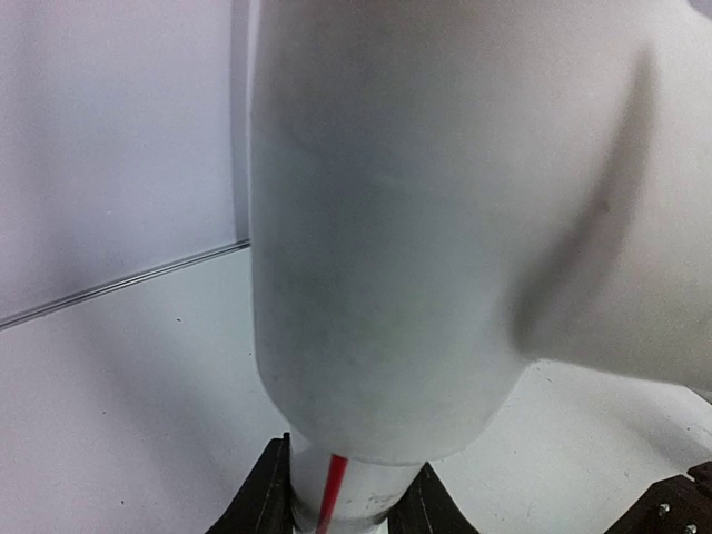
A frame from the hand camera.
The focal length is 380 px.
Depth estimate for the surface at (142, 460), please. Roughly 0.259 m.
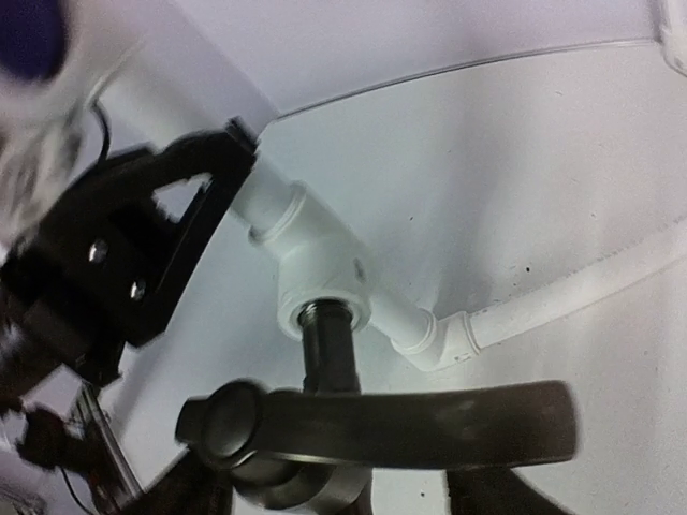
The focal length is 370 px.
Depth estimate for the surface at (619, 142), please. Roughly 0.254 m.
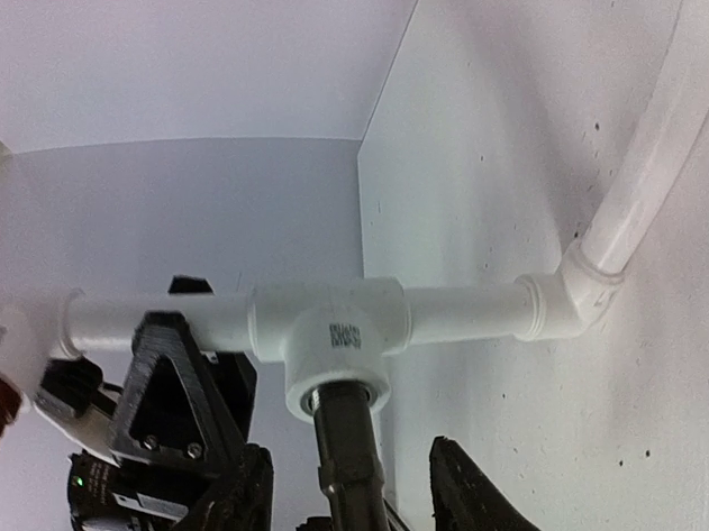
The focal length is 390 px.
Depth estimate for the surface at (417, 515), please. Roughly 0.446 m.
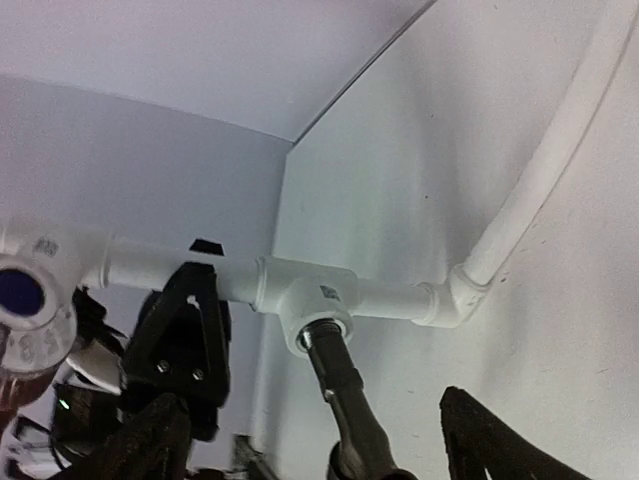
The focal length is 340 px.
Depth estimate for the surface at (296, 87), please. Roughly 0.683 m.
